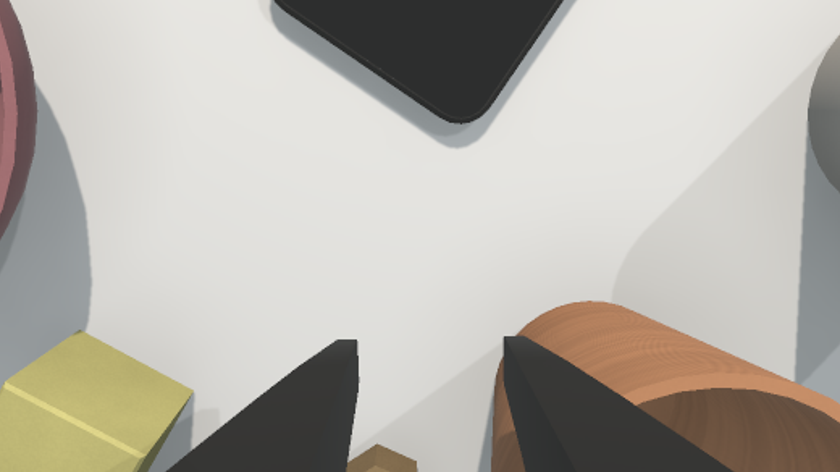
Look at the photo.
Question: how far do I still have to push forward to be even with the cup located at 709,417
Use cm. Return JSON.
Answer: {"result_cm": 5.4}

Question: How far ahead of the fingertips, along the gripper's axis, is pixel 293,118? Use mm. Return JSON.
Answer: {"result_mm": 76}

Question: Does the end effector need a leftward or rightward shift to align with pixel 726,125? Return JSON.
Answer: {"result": "right"}

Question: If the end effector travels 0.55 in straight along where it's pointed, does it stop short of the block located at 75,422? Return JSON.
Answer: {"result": true}

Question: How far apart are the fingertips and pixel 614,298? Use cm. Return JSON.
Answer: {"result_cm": 9.9}

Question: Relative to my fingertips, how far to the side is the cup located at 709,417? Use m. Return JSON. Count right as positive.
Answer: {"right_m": 0.085}

